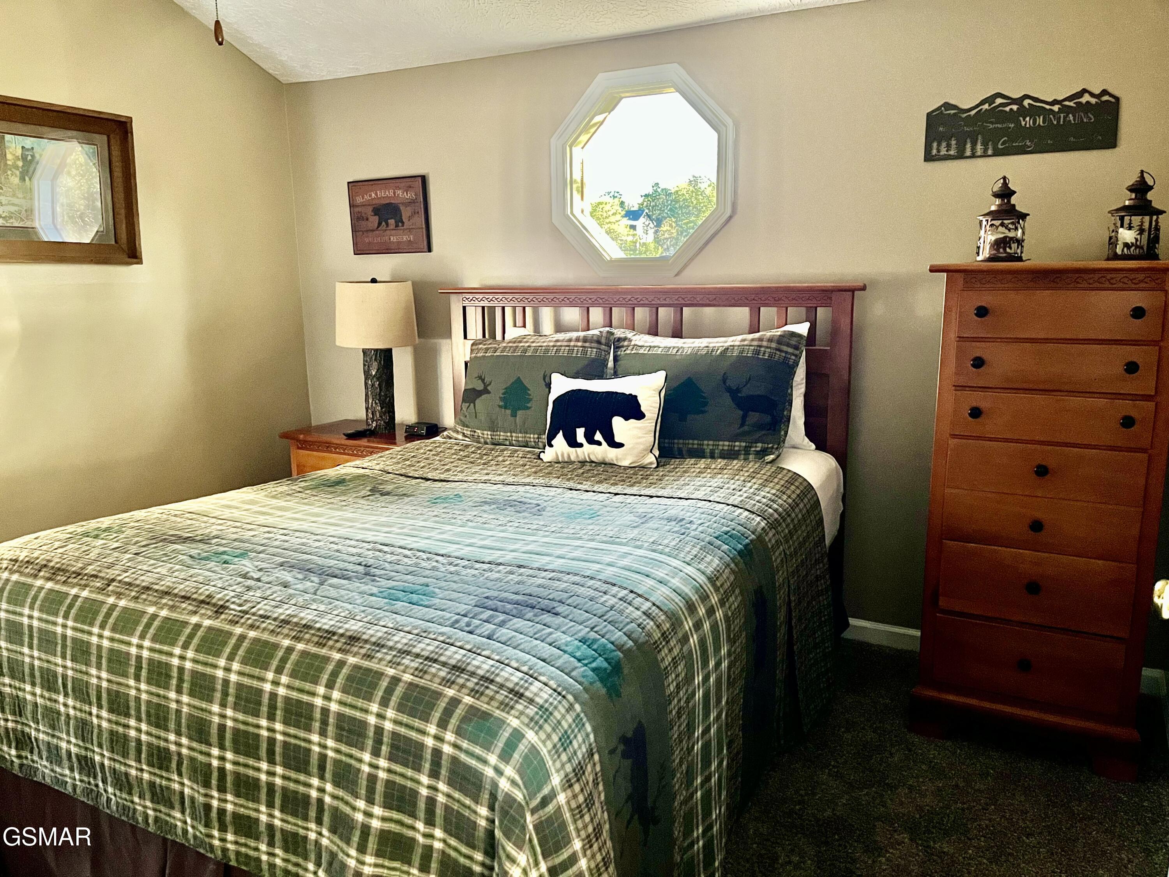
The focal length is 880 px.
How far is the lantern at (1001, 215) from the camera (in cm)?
232.1
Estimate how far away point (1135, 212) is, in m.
2.115
